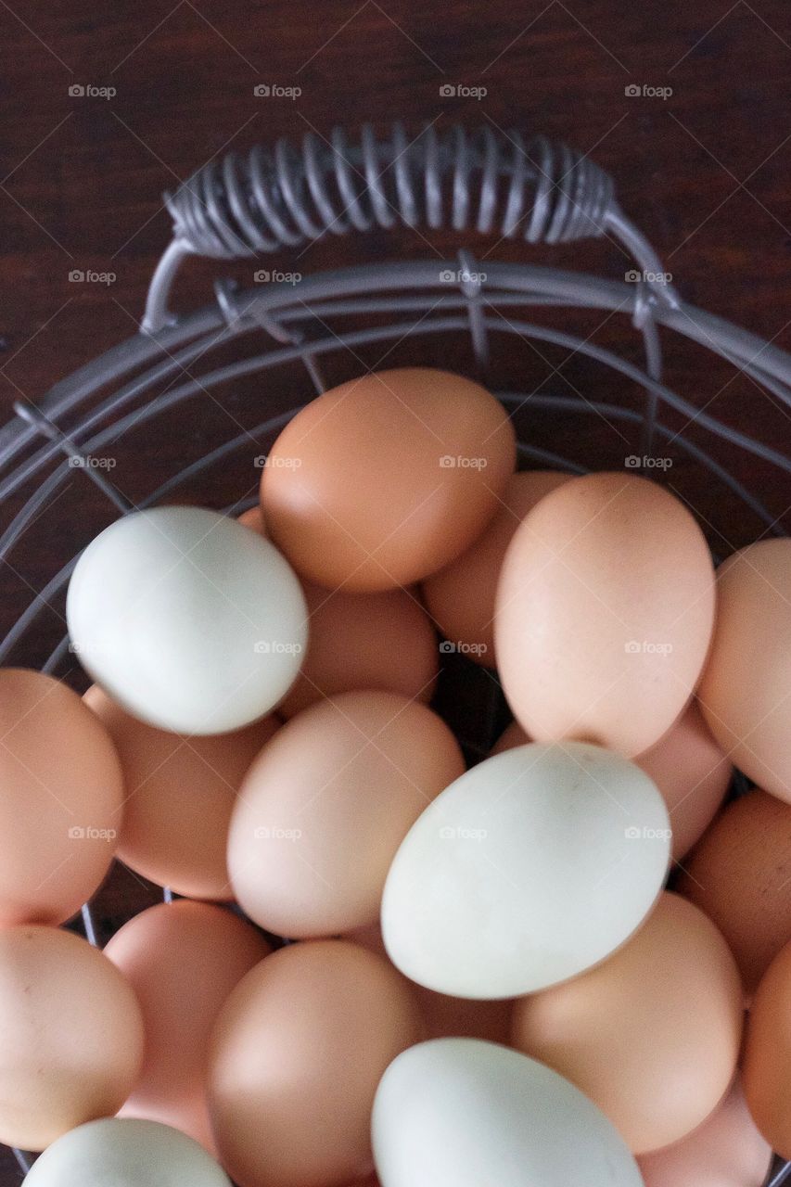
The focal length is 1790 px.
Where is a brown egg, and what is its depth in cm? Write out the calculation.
Pixel: (604, 614)
Edge pixels: (587, 740), (622, 474)
Apparent size = √((622 - 587)² + (740 - 474)²) = 268 px
True size ≈ 5.1 cm
Depth = focal length × true size / apparent size = 1790 × 5.1 / 268 = 34.1 cm
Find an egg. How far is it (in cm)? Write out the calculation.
Pixel: (527, 870)
Edge pixels: (391, 958), (655, 787)
Apparent size = √((655 - 391)² + (958 - 787)²) = 315 px
True size ≈ 5.7 cm
Depth = focal length × true size / apparent size = 1790 × 5.7 / 315 = 32.4 cm
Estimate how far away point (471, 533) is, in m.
0.376
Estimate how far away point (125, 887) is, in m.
0.416
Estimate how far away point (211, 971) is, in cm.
36.8
